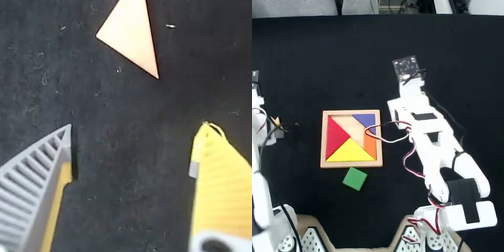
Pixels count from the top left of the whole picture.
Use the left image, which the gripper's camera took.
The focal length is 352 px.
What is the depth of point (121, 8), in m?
0.161
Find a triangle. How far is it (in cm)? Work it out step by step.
Location: (130, 31)
Edges: (97, 33), (150, 24)
Apparent size = √((150 − 97)² + (33 − 24)²) = 54 px
True size ≈ 2.5 cm
Distance = focal length × true size ÷ apparent size = 352 × 2.5 ÷ 54 = 16.3 cm
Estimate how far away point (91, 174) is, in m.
0.181
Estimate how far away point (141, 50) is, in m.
0.165
